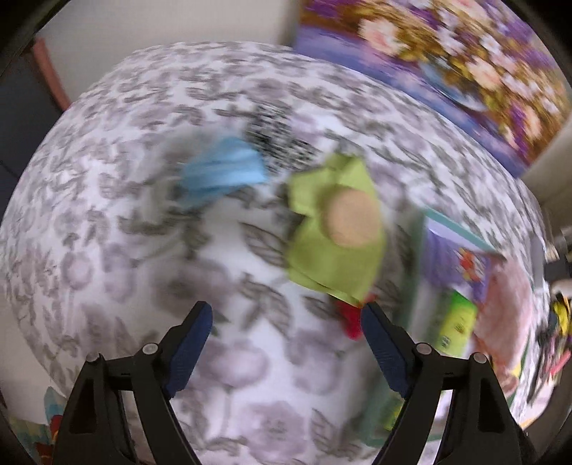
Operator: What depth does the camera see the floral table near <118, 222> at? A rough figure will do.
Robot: 19 cm
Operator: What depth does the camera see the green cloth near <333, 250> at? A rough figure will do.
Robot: 17 cm
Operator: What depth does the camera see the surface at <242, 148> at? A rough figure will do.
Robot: 20 cm
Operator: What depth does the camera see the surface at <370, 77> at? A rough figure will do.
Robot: 30 cm
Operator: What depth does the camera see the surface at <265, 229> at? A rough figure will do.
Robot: 20 cm
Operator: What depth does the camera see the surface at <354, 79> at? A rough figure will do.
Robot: 29 cm
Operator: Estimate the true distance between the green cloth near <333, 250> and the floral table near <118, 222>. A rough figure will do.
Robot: 22 cm
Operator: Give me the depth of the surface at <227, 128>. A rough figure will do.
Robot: 22 cm
